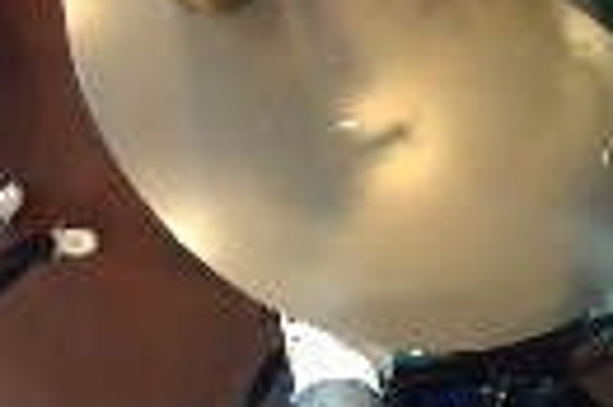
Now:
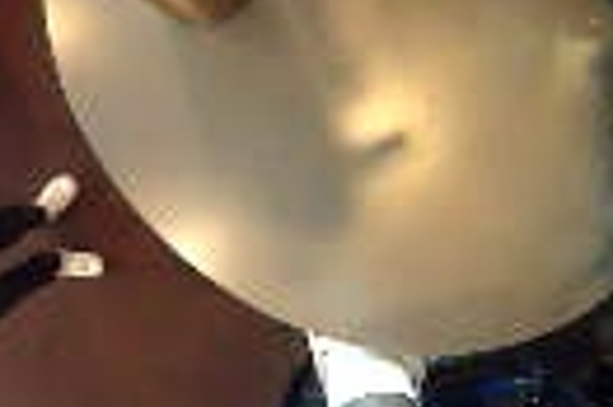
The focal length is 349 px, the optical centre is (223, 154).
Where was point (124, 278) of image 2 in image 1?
[116, 256]
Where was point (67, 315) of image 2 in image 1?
[56, 289]
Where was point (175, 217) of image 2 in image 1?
[172, 193]
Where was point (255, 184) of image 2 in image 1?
[243, 168]
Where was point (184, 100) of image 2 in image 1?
[185, 83]
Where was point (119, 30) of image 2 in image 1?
[129, 13]
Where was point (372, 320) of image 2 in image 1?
[343, 309]
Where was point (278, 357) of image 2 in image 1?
[258, 348]
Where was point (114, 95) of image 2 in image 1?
[120, 73]
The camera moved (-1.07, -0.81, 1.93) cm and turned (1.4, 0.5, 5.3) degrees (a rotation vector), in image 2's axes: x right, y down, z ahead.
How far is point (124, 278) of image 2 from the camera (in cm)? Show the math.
In image 1: (116, 256)
Lens distortion: too large to triangulate
Depth ≈ 122.9 cm
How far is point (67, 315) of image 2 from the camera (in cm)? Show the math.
In image 1: (56, 289)
Lens distortion: too large to triangulate
Depth ≈ 129.3 cm
